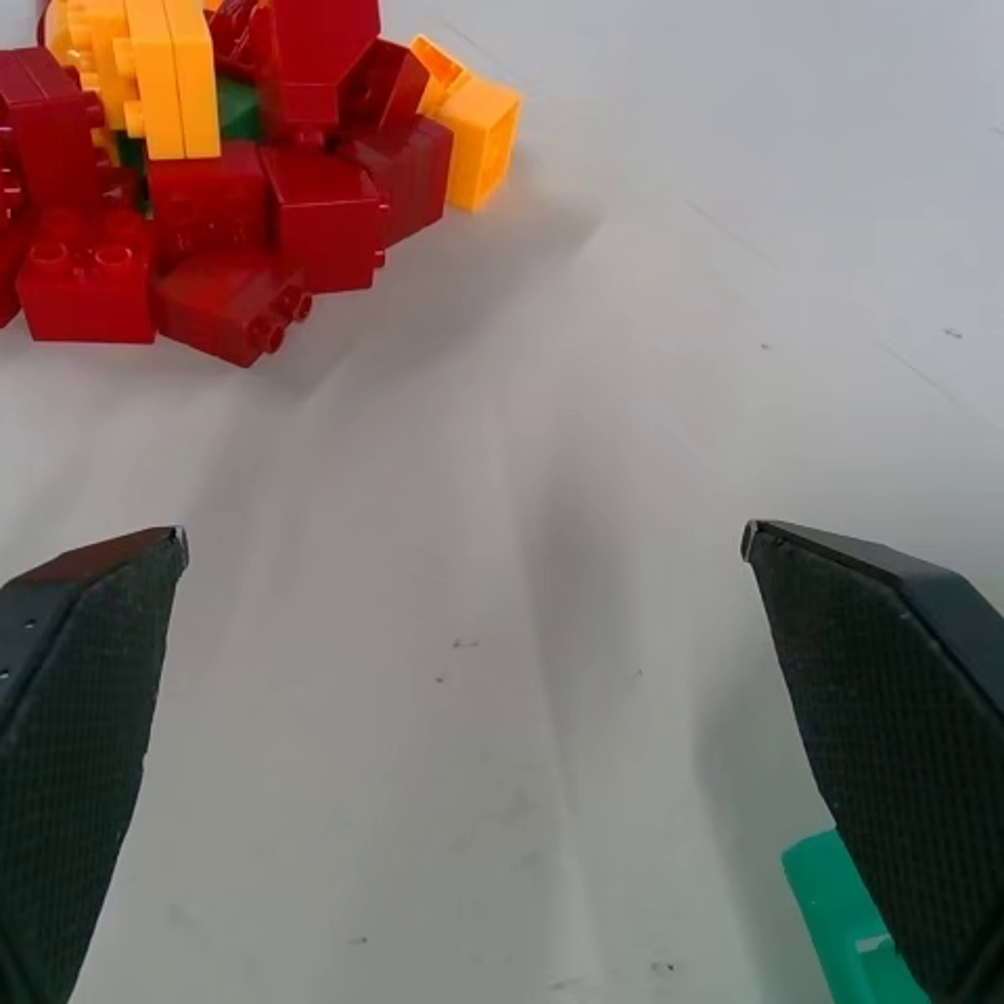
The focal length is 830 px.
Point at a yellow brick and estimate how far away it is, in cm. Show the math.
Position in the image: (477, 109)
Endpoints: (455, 205), (483, 80)
Span in the image = sqrt((483 - 455)**2 + (205 - 80)**2) = 128 px
Real span ~ 3.7 cm
Distance from the camera = focal length * real span / span in the image = 830 * 3.7 / 128 = 24.0 cm
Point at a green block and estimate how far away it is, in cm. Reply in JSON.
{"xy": [241, 124], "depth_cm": 21.5}
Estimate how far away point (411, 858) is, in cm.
14.2
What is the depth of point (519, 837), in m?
0.147
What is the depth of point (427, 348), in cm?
22.4
